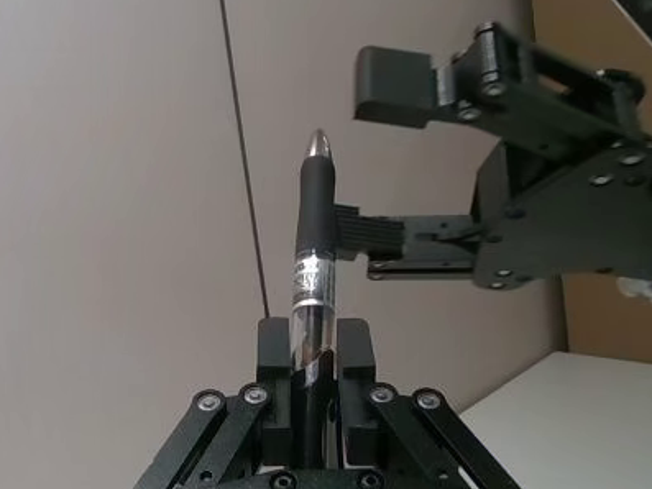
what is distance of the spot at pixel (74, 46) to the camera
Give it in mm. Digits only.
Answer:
387
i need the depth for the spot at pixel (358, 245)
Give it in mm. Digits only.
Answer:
224
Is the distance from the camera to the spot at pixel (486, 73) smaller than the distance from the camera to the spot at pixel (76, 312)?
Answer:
yep
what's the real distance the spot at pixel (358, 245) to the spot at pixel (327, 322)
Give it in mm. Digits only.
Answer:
52
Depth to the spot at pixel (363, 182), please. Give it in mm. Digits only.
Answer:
578
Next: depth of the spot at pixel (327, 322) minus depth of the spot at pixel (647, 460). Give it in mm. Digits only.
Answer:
-364
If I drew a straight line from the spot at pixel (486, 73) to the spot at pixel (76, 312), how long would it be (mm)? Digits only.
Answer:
322
